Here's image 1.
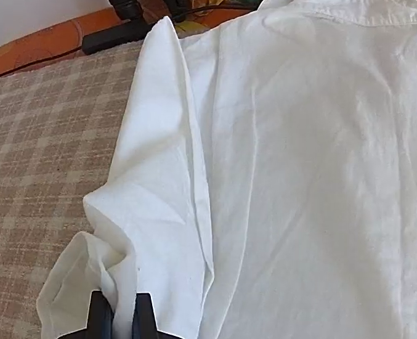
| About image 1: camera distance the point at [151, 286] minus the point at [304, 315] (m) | -0.042 |
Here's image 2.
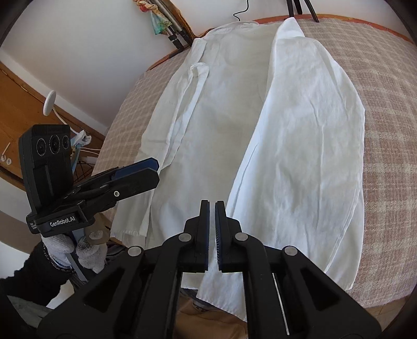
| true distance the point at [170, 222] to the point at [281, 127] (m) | 0.164 |
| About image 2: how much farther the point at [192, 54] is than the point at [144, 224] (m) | 0.155 |
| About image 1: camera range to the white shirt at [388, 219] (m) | 0.180 |
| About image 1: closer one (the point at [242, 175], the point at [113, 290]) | point at [113, 290] |
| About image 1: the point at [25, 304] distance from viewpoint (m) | 0.224 |
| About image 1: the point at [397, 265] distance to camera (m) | 0.166 |
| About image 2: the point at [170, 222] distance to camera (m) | 0.178 |
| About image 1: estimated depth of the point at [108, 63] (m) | 0.338 |
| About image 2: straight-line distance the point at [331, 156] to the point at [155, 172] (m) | 0.160 |
